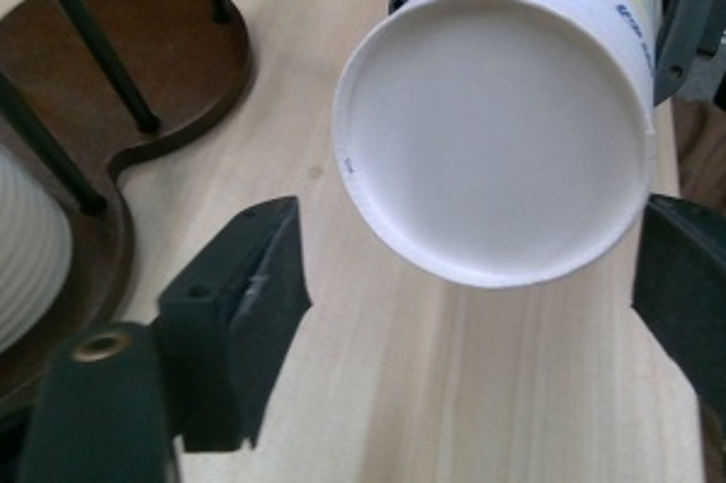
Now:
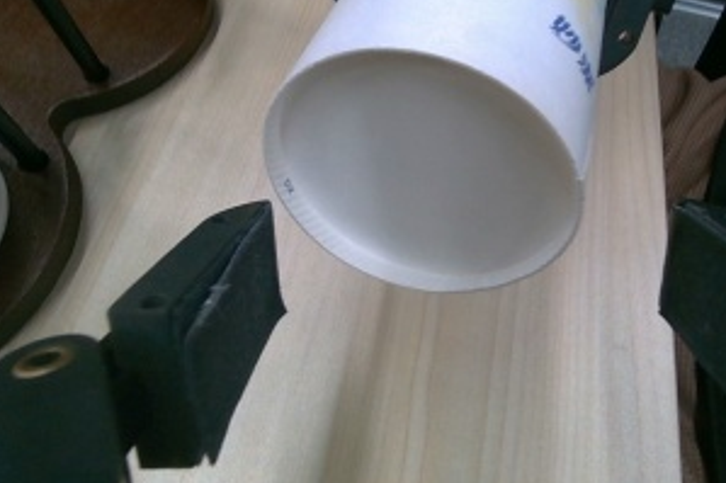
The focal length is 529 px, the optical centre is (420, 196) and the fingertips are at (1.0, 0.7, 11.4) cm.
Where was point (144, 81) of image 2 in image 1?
[190, 130]
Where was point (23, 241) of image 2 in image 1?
[83, 280]
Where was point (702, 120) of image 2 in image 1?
[720, 152]
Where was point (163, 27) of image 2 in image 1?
[207, 81]
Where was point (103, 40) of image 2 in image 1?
[154, 93]
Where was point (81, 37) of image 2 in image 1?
[135, 91]
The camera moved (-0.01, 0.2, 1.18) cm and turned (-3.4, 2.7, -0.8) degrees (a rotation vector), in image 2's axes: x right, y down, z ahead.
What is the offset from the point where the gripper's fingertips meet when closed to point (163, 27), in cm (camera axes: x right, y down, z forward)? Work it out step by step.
Match in image 1: (207, 81)
Lens distortion: small
Without the rotation = (207, 81) rotated by (3.4, -2.7, 0.8) degrees = (176, 42)
Parallax in y = 42 - 27 = 15 px
Pixels from centre = 42 - 196 = -154 px
Depth = (focal length * move down - pixels from centre * move ahead) / parallax = (529 * 0.2 - (-154) * 1.18) / 15 = (105.8 - (-181.72)) / 15 = 287.52 / 15 = 19.2 cm
Right of the camera = (x - centre x) * depth / focal length = (163 - 420) * 19.2 / 529 = -9.3 cm
Down from the camera = (y - centre y) * depth / focal length = (27 - 196) * 19.2 / 529 = -6.1 cm
From the fingertips = (right, down, depth) - fingertips = (-9.3, -6.1, 19.2) - (1.0, 0.7, 11.4) = (-10.3, -6.8, 7.8) cm
If I closed now, would that point be between the fingertips? no
